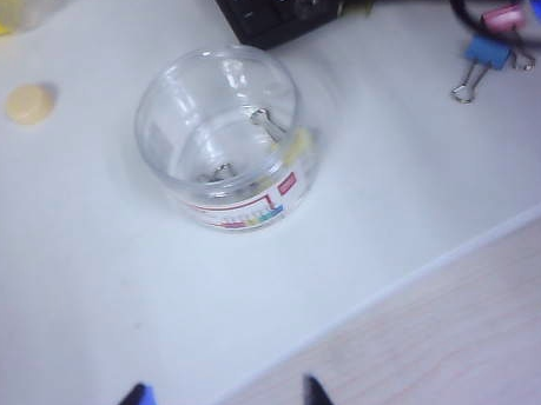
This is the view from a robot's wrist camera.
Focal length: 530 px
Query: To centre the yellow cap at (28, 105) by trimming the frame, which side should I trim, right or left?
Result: right
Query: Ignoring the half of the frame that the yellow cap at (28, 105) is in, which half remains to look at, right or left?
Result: right
